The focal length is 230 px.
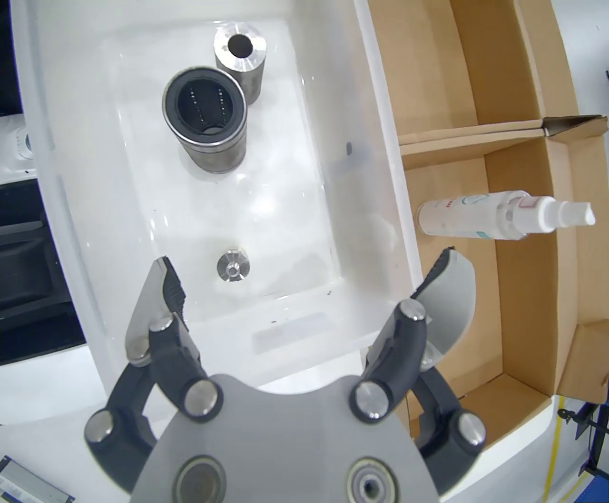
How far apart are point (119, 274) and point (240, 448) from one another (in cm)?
19.9

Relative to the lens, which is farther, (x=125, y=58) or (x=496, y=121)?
(x=496, y=121)

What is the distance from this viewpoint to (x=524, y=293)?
263 millimetres

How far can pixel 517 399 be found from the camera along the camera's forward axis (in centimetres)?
26.1

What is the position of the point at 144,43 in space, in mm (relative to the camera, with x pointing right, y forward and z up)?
(-133, 188, 174)

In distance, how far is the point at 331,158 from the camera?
0.681 feet

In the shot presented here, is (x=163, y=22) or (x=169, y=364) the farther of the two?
(x=163, y=22)

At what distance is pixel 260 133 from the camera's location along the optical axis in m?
0.214

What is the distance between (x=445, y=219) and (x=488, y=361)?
9.36 inches

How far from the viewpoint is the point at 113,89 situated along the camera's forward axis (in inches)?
7.26

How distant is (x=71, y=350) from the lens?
383 millimetres

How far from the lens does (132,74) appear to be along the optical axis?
18.7 cm

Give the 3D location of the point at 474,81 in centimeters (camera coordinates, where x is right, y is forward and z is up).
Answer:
(21.7, 25.6, 19.4)

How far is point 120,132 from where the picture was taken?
18.8 cm

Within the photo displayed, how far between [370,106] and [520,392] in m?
0.400

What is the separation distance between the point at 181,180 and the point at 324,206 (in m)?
0.135

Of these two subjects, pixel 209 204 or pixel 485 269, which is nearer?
pixel 209 204
